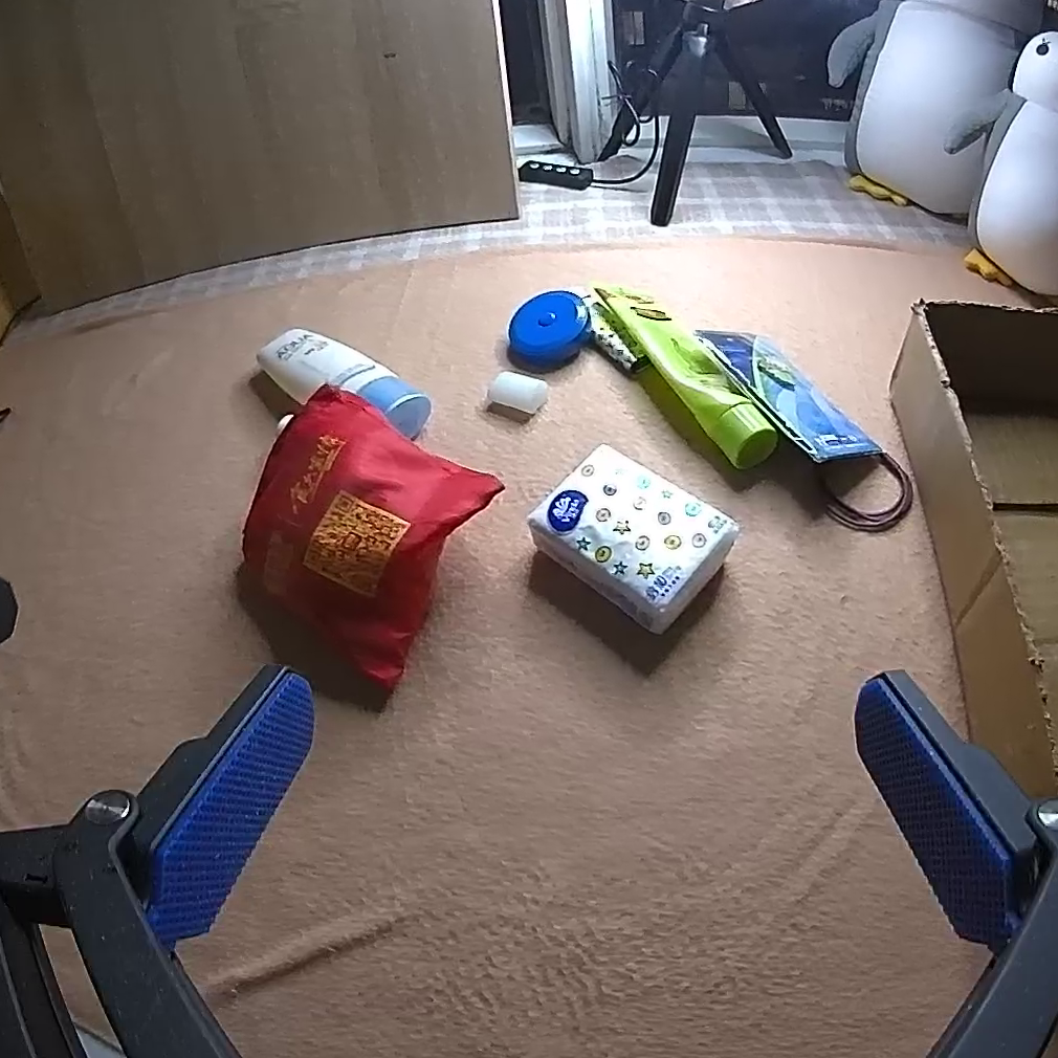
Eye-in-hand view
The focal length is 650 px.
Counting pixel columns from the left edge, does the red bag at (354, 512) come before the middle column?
Yes.
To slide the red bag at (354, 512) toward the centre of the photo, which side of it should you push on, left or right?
Left.
